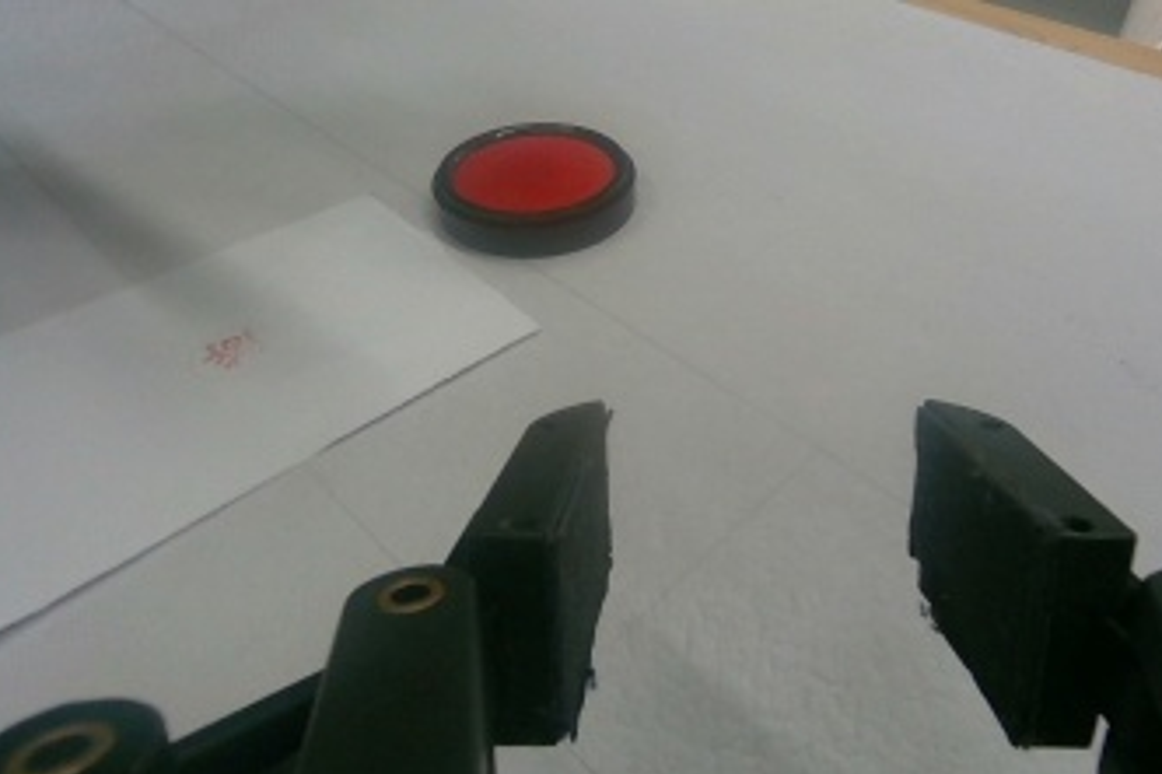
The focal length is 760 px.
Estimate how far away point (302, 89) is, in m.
0.330
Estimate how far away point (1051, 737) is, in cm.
7.5
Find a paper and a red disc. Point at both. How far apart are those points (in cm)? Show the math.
Paper: pixel (159, 397), depth: about 20.2 cm
Red disc: pixel (533, 173), depth: about 26.1 cm
Offset across the image: about 11.8 cm
Depth offset = 26.1 - 20.2 = 5.9 cm
Total distance = sqrt(offset across the image^2 + depth offset^2) = sqrt(11.8^2 + 5.9^2) = 13.2 cm
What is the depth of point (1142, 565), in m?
0.169
